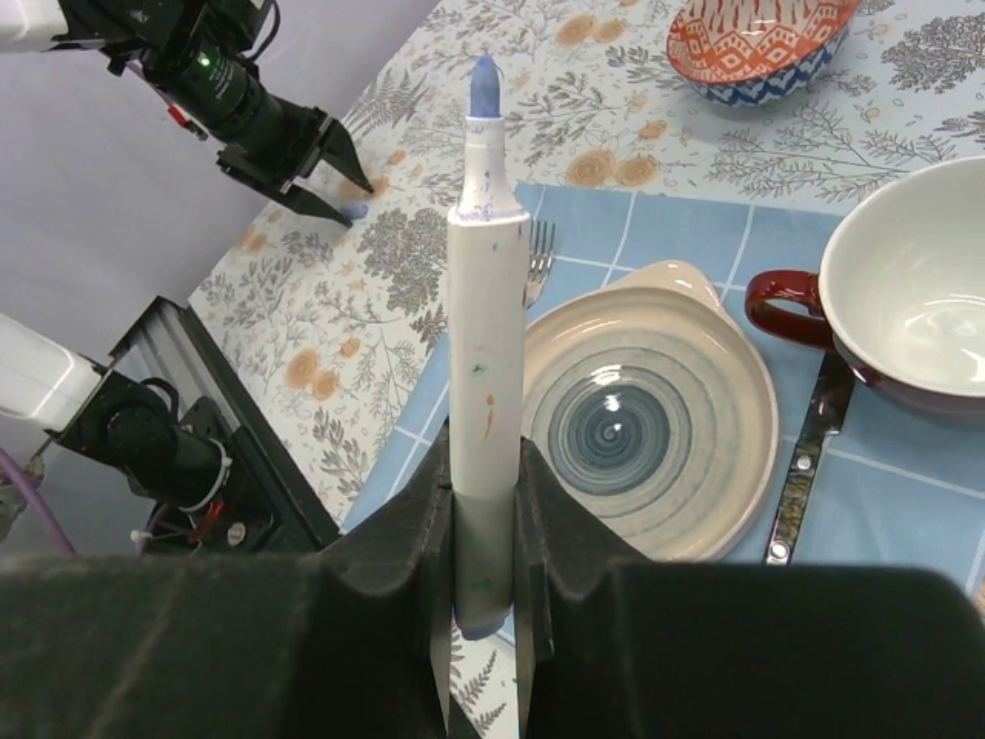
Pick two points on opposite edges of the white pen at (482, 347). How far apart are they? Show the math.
Real size: about 1.2 cm
Edge pixels: (450, 347), (524, 347)
Size in the image = 524 - 450 = 74 px
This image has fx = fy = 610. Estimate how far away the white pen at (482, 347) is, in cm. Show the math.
Depth = focal length * real size / size in the image = 610 * 1.2 / 74 = 9.9 cm
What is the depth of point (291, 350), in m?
0.567
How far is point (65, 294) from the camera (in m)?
0.668
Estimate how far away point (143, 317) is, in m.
0.737
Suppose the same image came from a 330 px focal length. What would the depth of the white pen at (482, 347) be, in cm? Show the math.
Depth = focal length * real size / size in the image = 330 * 1.2 / 74 = 5.4 cm
